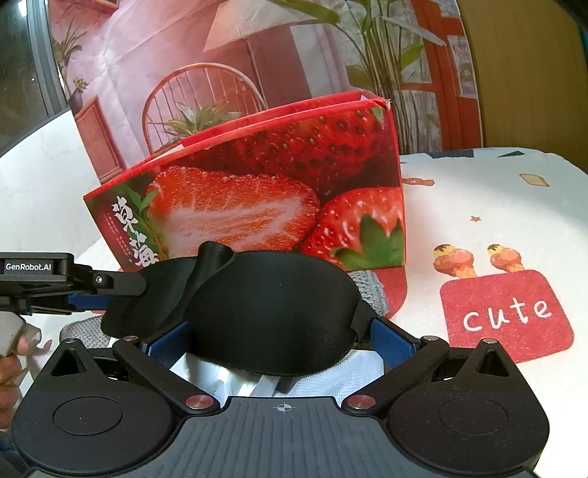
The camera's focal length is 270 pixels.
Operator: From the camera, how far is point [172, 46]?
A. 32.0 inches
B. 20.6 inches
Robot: B.
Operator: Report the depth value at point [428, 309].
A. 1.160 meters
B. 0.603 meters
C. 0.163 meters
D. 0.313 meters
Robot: C.
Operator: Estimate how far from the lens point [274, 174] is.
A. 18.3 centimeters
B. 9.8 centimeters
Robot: A.
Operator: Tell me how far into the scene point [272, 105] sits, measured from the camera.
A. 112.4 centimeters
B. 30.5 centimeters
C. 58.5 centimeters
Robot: C.
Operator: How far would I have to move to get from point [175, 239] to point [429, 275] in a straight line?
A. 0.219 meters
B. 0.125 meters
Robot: A.
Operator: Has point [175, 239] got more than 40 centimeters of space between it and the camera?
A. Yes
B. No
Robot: B.
